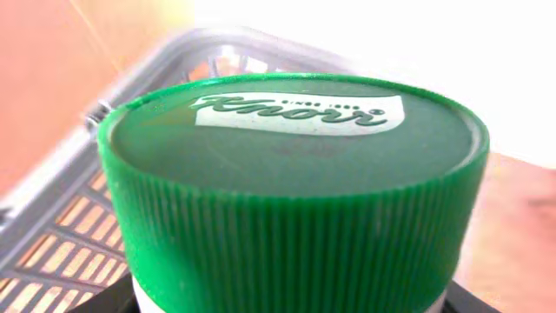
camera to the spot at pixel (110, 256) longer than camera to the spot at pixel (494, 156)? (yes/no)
no
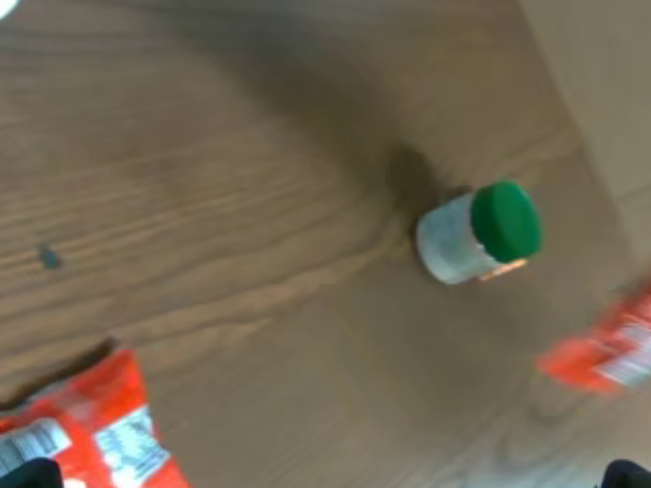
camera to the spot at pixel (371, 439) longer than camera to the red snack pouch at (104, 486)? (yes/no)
yes
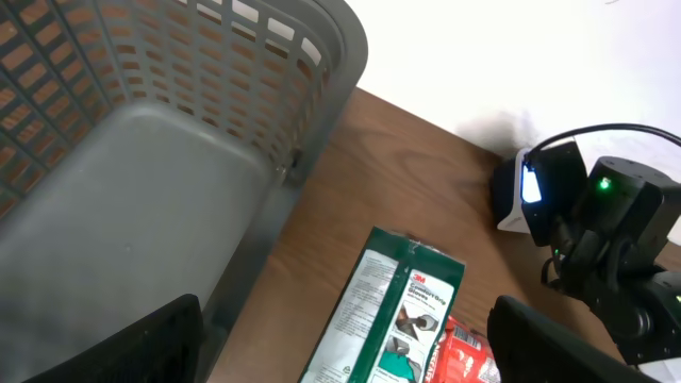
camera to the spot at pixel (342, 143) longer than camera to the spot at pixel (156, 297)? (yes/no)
yes
